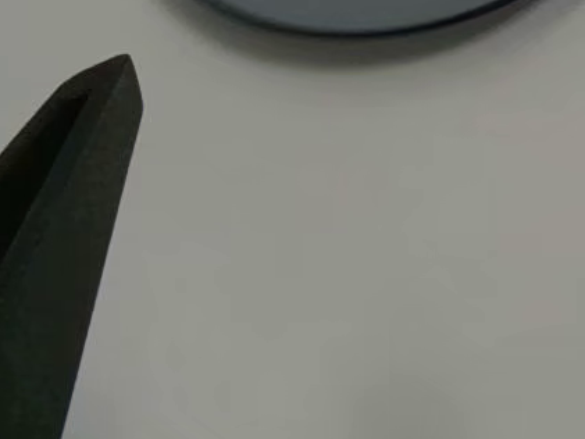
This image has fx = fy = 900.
Question: What's the depth to point (181, 350)? Use cm.
Answer: 32.1 cm

Question: how far apart point (93, 409) and point (463, 403)
Use cm.
Answer: 12.7 cm

Question: Guess how far point (468, 288) is from the lens. Use cm.
Answer: 29.6 cm

